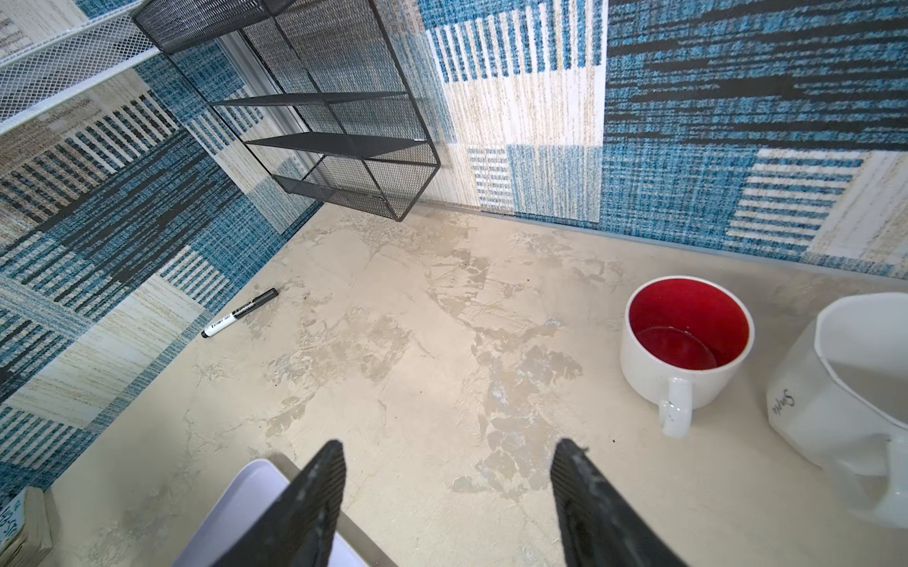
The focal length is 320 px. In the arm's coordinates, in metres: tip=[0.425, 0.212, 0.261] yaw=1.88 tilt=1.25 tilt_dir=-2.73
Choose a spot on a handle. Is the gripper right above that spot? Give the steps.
Handle: pixel (676, 408)
Where the gripper would land: (536, 552)
Gap right in the image ≈ 0.124 m
Gap up in the image ≈ 0.069 m
Image right, in the arm's axes = (cos(yaw), sin(yaw)) = (cos(1.88), sin(1.88)) = (-0.304, 0.953)
Image up, in the arm's axes = (-sin(yaw), cos(yaw)) = (-0.953, -0.304)
Move = gap right × image right + gap up × image up = 0.124 × (-0.304, 0.953) + 0.069 × (-0.953, -0.304) = (-0.103, 0.097) m
Goal = tip + move = (0.425, 0.212) + (-0.103, 0.097) = (0.322, 0.309) m
Length of the move = √((-0.103)² + 0.097²) = 0.141 m
Lined up (within 0.02 m)? 0.141 ≥ 0.02, so no
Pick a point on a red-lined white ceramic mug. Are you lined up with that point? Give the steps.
Red-lined white ceramic mug: pixel (688, 323)
Where the gripper would land: (536, 552)
Gap right in the image ≈ 0.177 m
Gap up in the image ≈ 0.151 m
Image right, in the arm's axes = (cos(yaw), sin(yaw)) = (cos(1.88), sin(1.88)) = (-0.304, 0.953)
Image up, in the arm's axes = (-sin(yaw), cos(yaw)) = (-0.953, -0.304)
Move = gap right × image right + gap up × image up = 0.177 × (-0.304, 0.953) + 0.151 × (-0.953, -0.304) = (-0.198, 0.123) m
Goal = tip + move = (0.425, 0.212) + (-0.198, 0.123) = (0.227, 0.335) m
Length of the move = √((-0.198)² + 0.123²) = 0.233 m
Lined up (within 0.02 m)? 0.233 ≥ 0.02, so no
